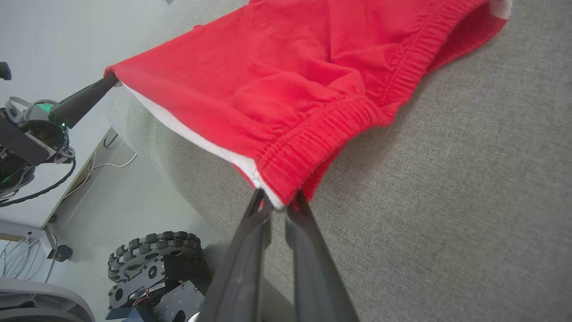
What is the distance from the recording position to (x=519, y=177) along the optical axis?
9.8cm

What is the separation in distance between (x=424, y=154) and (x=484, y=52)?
6.6 centimetres

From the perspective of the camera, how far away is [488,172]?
0.342 ft

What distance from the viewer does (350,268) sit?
0.416 ft

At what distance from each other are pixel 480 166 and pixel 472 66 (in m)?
0.058

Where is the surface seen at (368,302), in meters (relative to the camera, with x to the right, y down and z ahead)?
(0.044, 0.068, 0.119)

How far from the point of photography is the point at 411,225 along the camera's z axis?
117 millimetres

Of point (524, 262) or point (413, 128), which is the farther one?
point (413, 128)

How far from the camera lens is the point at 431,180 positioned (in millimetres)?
116

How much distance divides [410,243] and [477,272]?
0.098ft

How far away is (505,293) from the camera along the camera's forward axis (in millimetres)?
92

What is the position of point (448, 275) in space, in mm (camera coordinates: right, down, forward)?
(78, 47, 104)

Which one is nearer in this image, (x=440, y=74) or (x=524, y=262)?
(x=524, y=262)

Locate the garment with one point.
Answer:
(268,89)

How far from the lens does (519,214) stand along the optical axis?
0.312 ft

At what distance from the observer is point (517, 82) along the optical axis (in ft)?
0.349
